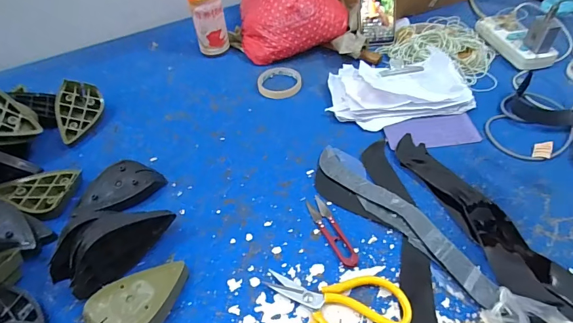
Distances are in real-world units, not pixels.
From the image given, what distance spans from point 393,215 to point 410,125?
184mm

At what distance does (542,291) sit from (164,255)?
46.3 centimetres

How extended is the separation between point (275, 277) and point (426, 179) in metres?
0.264

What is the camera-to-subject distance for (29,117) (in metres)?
0.595

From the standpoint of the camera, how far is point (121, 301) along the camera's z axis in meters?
0.412

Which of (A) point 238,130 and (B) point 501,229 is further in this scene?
(A) point 238,130

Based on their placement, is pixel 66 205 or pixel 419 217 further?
pixel 66 205

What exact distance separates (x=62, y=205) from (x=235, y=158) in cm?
26.4

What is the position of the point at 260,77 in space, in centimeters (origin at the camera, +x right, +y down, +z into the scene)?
(-5.2, -16.6, 73.0)

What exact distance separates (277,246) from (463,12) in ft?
2.462

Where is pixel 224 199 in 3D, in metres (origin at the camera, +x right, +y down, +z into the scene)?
(-0.092, 0.056, 0.546)

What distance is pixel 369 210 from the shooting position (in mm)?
511

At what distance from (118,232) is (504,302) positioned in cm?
44.7

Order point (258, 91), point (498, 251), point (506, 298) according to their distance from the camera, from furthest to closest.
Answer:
1. point (258, 91)
2. point (498, 251)
3. point (506, 298)

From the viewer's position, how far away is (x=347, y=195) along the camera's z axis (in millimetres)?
530

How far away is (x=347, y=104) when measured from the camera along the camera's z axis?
64.4cm

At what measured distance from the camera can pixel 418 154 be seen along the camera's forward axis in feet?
1.878

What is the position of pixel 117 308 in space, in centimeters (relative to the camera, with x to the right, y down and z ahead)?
(-18.7, 16.3, 40.6)

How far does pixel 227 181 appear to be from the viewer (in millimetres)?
569

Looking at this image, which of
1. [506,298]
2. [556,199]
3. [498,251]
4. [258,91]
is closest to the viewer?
[506,298]

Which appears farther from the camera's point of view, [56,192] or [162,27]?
[162,27]

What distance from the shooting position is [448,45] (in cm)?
71.4

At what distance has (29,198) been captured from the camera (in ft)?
1.781
